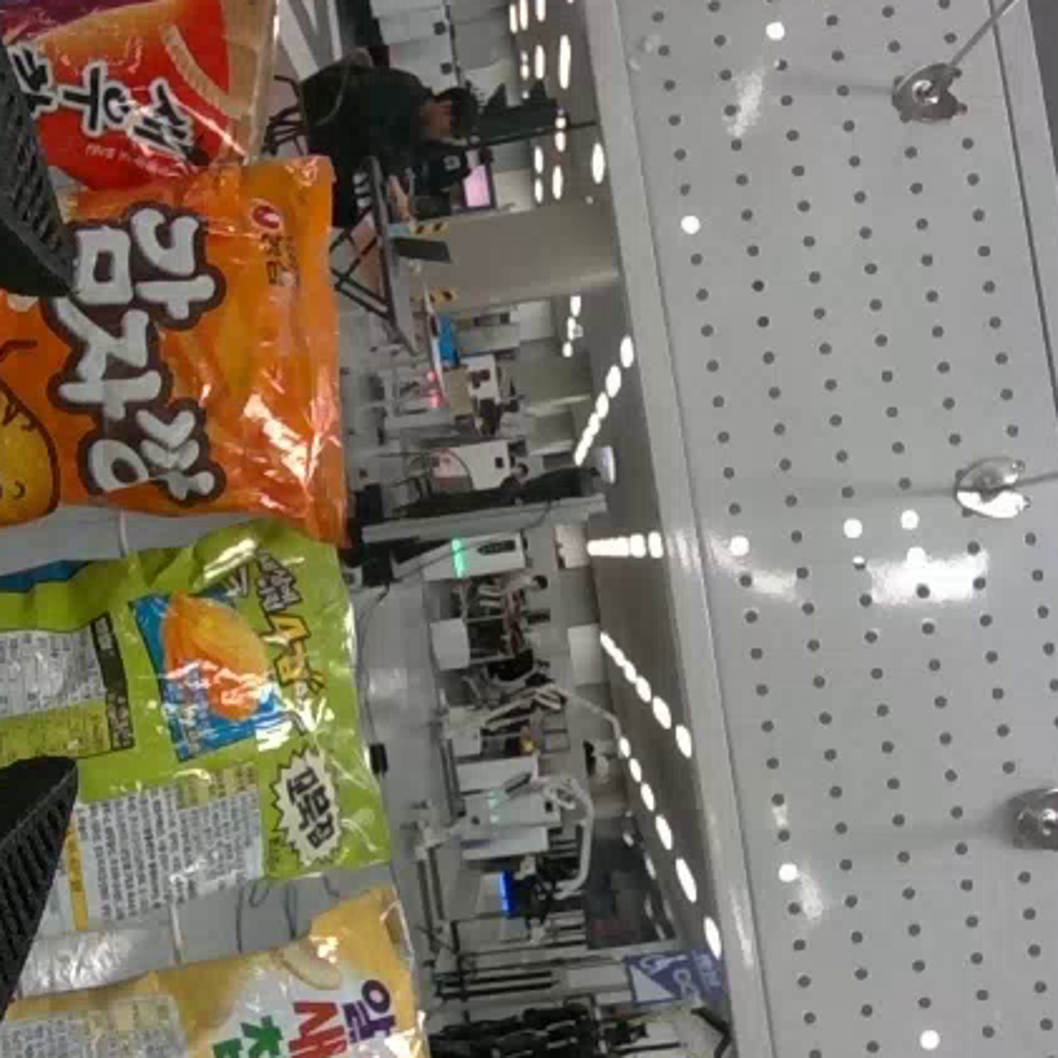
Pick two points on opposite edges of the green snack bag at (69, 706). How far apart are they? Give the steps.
Actual size: about 14.4 cm
Edges: (54, 569), (94, 926)
Size in the image = sqrt((94 - 54)^2 + (926 - 569)^2) = 359 px
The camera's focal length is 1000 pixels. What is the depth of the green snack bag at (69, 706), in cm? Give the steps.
Depth = focal length * actual size / size in the image = 1000 * 14.4 / 359 = 40.1 cm
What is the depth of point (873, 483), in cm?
42.7
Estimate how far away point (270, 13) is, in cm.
47.1
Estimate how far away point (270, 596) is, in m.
0.43
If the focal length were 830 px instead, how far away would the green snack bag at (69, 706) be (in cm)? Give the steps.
Depth = focal length * actual size / size in the image = 830 * 14.4 / 359 = 33.3 cm
